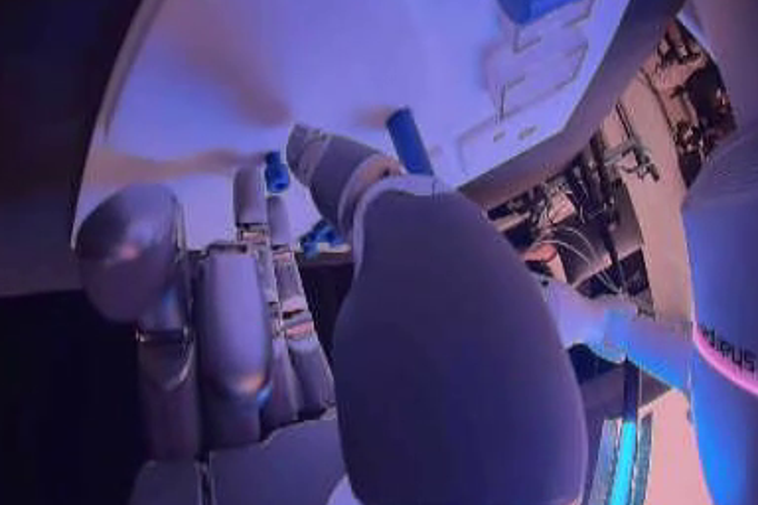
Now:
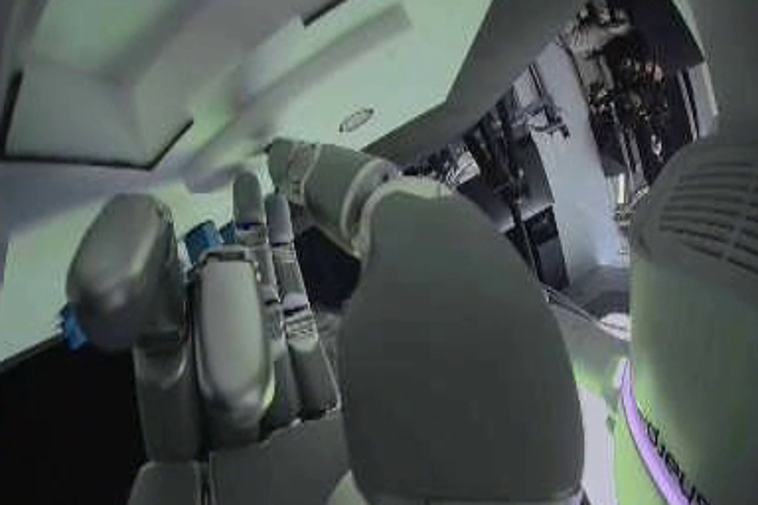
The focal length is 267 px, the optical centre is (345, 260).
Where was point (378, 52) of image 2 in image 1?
[549, 99]
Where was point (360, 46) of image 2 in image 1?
[546, 96]
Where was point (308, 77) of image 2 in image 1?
[527, 106]
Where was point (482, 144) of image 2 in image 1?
[580, 181]
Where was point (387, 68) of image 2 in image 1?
[548, 106]
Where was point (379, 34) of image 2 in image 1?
[553, 91]
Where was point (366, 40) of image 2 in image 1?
[548, 93]
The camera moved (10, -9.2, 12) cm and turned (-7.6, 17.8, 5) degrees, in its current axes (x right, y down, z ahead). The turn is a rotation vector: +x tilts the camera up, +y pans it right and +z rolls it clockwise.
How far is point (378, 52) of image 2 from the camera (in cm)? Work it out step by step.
Same point in image 1: (549, 99)
Lens distortion: too large to triangulate
Depth: about 9.4 cm
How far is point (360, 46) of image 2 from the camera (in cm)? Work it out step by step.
Same point in image 1: (546, 96)
Lens distortion: too large to triangulate
Depth: about 8.4 cm
